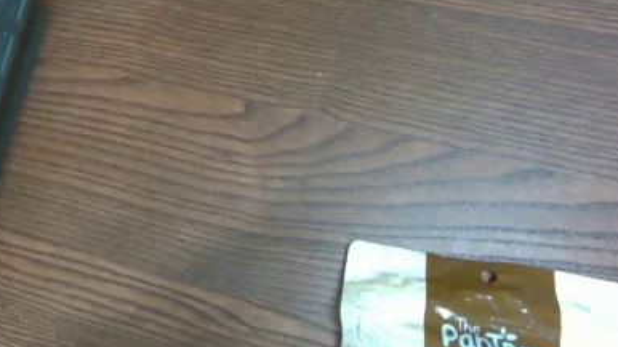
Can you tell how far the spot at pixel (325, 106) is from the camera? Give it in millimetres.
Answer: Approx. 339 millimetres.
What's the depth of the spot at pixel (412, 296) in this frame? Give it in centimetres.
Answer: Approx. 30.5 centimetres.
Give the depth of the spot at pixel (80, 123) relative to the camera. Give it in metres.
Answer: Approx. 0.337 metres.
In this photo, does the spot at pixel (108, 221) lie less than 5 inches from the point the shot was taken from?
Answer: Nope.
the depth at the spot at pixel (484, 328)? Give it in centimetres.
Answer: Approx. 30.1 centimetres.
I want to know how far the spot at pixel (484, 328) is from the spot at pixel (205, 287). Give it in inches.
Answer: Approx. 6.3 inches.
